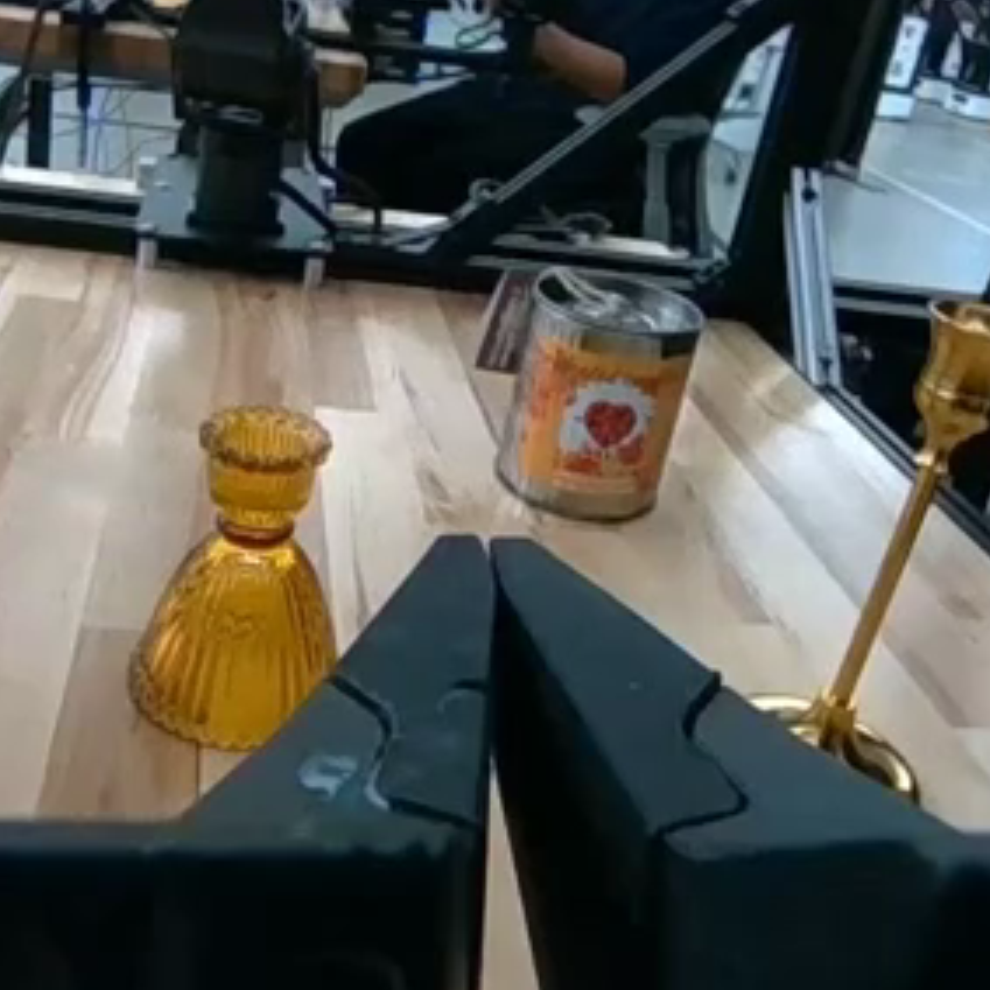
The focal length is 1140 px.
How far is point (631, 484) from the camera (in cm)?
51.1
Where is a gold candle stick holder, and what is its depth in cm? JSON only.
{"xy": [988, 337], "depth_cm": 29.9}
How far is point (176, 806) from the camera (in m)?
0.323
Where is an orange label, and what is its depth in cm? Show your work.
Pixel: (599, 393)
Edges: (593, 492), (612, 353)
Apparent size = √((612 − 593)² + (492 − 353)²) = 140 px
Physical size ≈ 6.4 cm
Distance = focal length × physical size / apparent size = 1140 × 6.4 / 140 = 52.1 cm
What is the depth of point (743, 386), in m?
0.699
